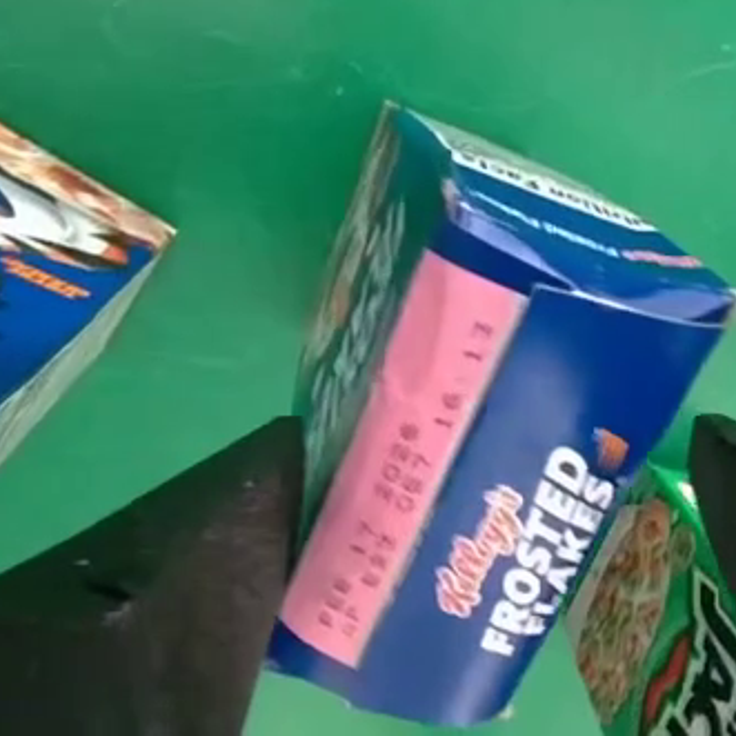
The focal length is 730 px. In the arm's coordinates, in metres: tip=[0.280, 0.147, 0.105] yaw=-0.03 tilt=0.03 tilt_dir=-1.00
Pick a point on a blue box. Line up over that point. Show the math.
Blue box: pixel (496, 470)
Going straight down, the gripper lands at: (520, 456)
Error right in the image ~ -0.005 m
Error up in the image ~ 0.010 m
Image right, in the arm's axes = (cos(yaw), sin(yaw)) = (cos(-0.03), sin(-0.03)) = (1.000, -0.030)
Image up, in the arm's axes = (-sin(yaw), cos(yaw)) = (0.030, 1.000)
Move = error right * image right + error up * image up = -0.005 * (1.000, -0.030) + 0.010 * (0.030, 1.000) = (-0.005, 0.010) m
Goal = tip + move = (0.280, 0.147) + (-0.005, 0.010) = (0.275, 0.157) m
Length of the move = sqrt((-0.005)**2 + 0.010**2) = 0.011 m
Lined up to begin with (within 0.02 m)? 0.011 < 0.02, so yes
